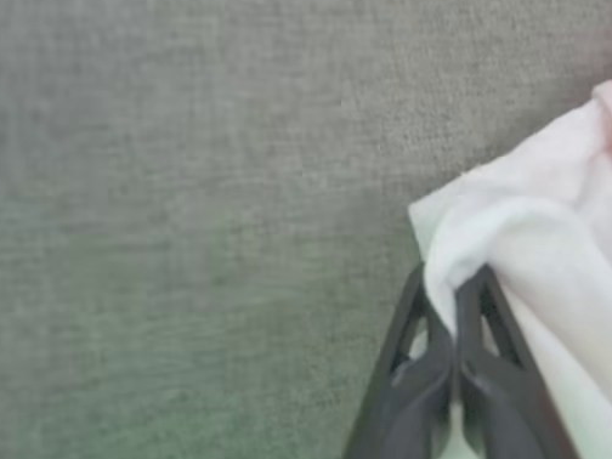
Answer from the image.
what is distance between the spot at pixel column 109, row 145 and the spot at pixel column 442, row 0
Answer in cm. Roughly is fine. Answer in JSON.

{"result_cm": 8}

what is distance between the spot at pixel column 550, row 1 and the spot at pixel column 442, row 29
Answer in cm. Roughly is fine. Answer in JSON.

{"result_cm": 3}

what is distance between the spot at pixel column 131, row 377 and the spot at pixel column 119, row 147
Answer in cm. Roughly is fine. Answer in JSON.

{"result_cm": 4}

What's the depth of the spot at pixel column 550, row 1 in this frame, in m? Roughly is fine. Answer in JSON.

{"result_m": 0.14}

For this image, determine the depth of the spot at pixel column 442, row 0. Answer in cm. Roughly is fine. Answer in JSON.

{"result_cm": 14}

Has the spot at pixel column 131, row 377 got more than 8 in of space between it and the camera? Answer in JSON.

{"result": false}

